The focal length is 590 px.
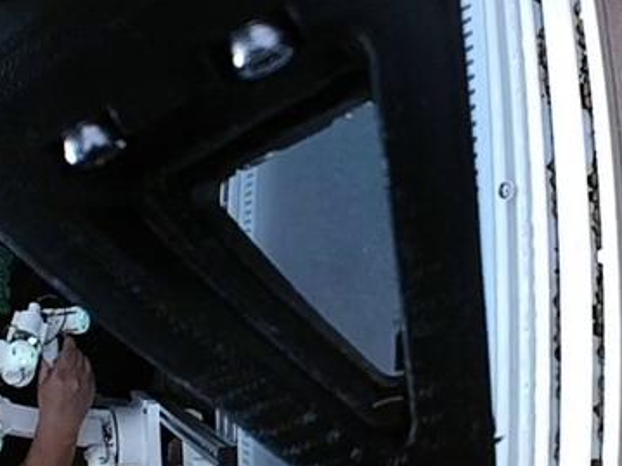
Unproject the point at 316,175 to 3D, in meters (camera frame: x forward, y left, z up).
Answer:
(0.552, -0.005, 0.054)

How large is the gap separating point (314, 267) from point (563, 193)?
0.279m

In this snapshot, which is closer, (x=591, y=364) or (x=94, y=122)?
(x=94, y=122)

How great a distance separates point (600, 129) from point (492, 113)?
0.271 feet

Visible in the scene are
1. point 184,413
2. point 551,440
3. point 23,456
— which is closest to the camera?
point 551,440

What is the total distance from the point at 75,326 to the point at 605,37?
3.488ft

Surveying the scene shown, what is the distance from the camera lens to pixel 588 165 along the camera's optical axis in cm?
29.8

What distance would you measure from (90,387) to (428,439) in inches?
40.28

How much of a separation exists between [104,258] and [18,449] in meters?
1.152

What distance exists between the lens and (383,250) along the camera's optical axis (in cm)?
45.0

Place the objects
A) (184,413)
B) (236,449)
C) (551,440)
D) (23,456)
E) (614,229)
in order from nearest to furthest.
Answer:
(614,229), (551,440), (236,449), (184,413), (23,456)

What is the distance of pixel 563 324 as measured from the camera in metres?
0.306

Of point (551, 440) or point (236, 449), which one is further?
point (236, 449)

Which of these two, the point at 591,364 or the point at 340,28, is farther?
the point at 591,364

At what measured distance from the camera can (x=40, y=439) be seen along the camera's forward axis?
0.926m

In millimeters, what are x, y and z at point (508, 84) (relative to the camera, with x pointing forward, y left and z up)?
(349, -124, 93)

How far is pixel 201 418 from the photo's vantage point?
0.838 m

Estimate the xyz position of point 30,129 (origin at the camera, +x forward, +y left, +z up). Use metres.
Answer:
(0.055, 0.029, 0.010)

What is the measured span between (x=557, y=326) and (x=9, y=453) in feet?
3.432

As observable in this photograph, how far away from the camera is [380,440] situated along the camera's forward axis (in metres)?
0.069

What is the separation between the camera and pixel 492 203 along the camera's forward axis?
35.5 cm

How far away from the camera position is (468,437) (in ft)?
0.221

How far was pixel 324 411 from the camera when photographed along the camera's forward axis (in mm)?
67
